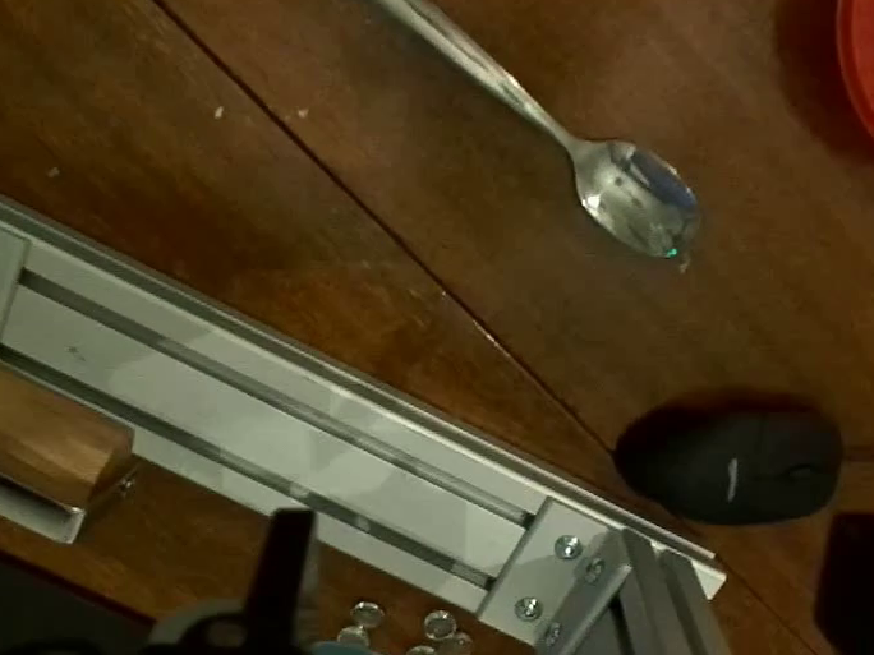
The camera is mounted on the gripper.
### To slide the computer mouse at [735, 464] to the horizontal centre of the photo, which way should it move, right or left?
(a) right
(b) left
b

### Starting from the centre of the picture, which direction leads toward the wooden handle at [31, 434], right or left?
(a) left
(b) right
a

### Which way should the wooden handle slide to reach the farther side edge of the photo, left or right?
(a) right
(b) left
a

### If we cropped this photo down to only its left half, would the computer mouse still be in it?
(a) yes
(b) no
b

